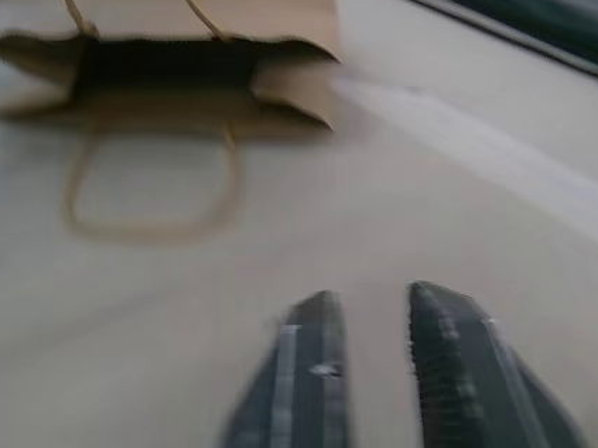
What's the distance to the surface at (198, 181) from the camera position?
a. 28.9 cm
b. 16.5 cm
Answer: a. 28.9 cm
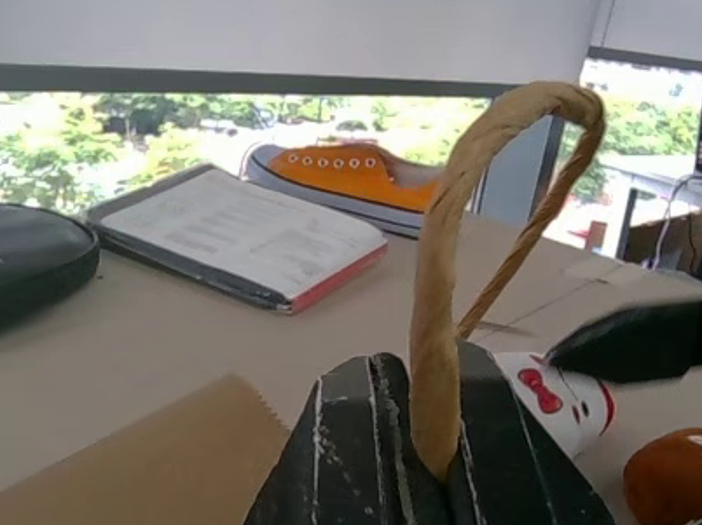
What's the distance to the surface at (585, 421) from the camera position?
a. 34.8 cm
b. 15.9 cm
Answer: a. 34.8 cm
